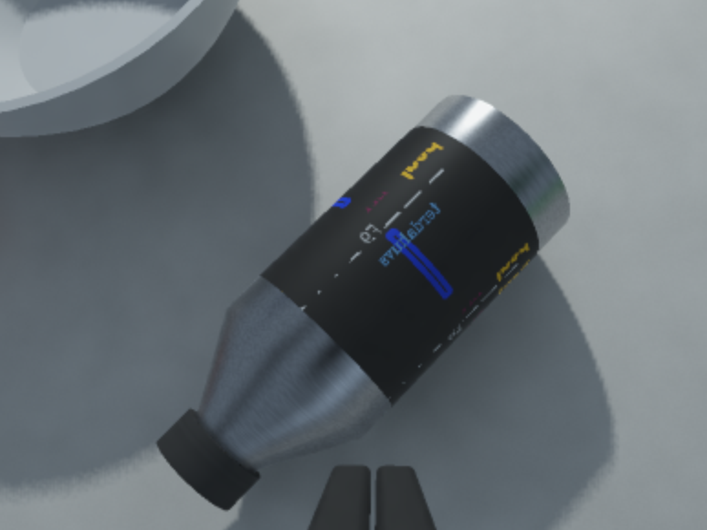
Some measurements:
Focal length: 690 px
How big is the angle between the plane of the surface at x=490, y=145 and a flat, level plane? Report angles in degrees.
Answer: 7 degrees
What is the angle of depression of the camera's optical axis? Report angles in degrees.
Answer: 65 degrees
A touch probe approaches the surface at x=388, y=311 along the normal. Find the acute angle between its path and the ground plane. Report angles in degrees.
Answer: 57 degrees
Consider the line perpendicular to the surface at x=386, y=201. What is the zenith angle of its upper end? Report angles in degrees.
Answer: 14 degrees
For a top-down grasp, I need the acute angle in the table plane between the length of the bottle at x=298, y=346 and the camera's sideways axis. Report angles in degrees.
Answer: 45 degrees
